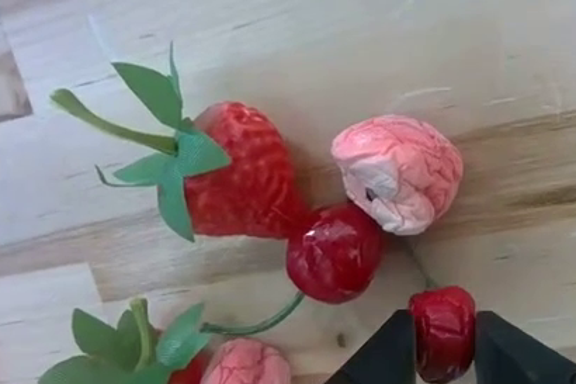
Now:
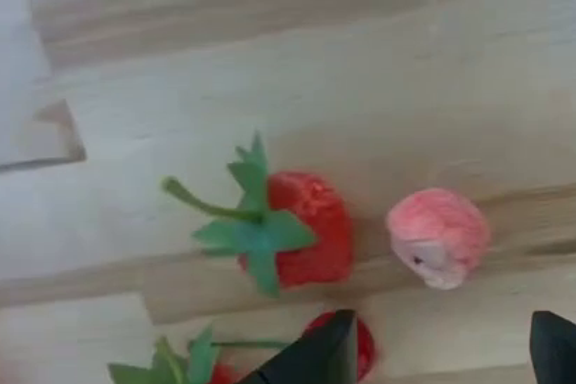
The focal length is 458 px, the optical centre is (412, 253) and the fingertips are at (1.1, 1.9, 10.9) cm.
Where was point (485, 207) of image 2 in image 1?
[459, 144]
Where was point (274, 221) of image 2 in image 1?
[188, 143]
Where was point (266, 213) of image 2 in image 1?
[180, 137]
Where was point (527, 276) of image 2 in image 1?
[519, 234]
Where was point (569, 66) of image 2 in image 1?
out of view
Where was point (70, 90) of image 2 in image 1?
[16, 36]
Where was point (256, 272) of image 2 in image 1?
[168, 208]
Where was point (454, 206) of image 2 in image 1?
[412, 125]
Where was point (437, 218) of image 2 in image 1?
[386, 134]
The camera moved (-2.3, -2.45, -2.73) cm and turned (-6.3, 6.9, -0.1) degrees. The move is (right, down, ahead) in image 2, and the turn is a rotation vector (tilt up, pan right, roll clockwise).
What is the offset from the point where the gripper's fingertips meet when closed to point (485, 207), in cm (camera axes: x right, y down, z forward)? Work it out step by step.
Match in image 1: (459, 144)
Lens distortion: small
Corrected for the turn = (459, 144) rotated by (6.3, -6.9, 0.1) degrees = (404, 90)
Shift in y = 90 - 207 = -117 px
Pixels from centre = 90 - 253 = -163 px
Depth = (focal length * move down - pixels from centre * move ahead) / shift = (458 * (-2.45) - (-163) * (-2.73)) / (-117) = (-1122.1 - 444.99) / (-117) = -1567.09 / (-117) = 13.4 cm
Right of the camera = (x - centre x) * depth / focal length = (485 - 412) * 13.4 / 458 = 2.1 cm
Down from the camera = (y - centre y) * depth / focal length = (207 - 253) * 13.4 / 458 = -1.3 cm
From the fingertips = (right, down, depth) - fingertips = (2.1, -1.3, 13.4) - (1.1, 1.9, 10.9) = (1.0, -3.2, 2.5) cm
Between the fingers? no
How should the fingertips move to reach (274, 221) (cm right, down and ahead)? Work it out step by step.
Match in image 1: (188, 143)
Lens distortion: small
Corrected for the turn = (188, 143) rotated by (6.3, -6.9, 0.1) degrees = (106, 77)
Shift in x = 106 - 274 = -168 px
Pixels from centre = 106 - 412 = -306 px
Depth = (focal length * move right - pixels from centre * move ahead) / shift = (458 * (-2.3) - (-306) * (-2.73)) / (-168) = (-1053.4 - 835.38) / (-168) = -1888.78 / (-168) = 11.2 cm
Right of the camera = (x - centre x) * depth / focal length = (274 - 412) * 11.2 / 458 = -3.4 cm
Down from the camera = (y - centre y) * depth / focal length = (221 - 253) * 11.2 / 458 = -0.8 cm
From the fingertips = (right, down, depth) - fingertips = (-3.4, -0.8, 11.2) - (1.1, 1.9, 10.9) = (-4.5, -2.7, 0.3) cm
Between the fingers? no
